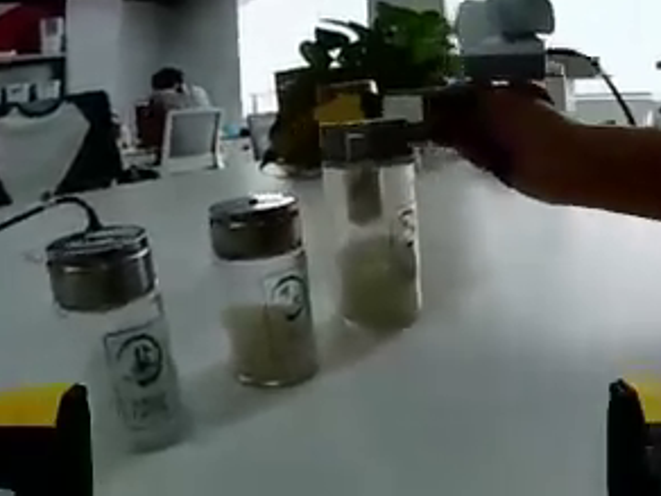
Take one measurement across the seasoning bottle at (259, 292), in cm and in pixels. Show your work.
Actual size ≈ 3.9 cm
Edge pixels: (226, 297), (309, 285)
Size in pixels = √((309 − 226)² + (297 − 285)²) = 84 px
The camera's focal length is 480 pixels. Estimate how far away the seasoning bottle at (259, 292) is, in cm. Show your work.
Distance from the camera = focal length × actual size / size in pixels = 480 × 3.9 / 84 = 22.3 cm
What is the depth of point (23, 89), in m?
3.856
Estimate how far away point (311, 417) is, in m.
0.188
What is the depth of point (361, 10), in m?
3.184
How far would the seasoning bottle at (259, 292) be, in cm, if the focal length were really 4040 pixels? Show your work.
Distance from the camera = focal length × actual size / size in pixels = 4040 × 3.9 / 84 = 187.6 cm
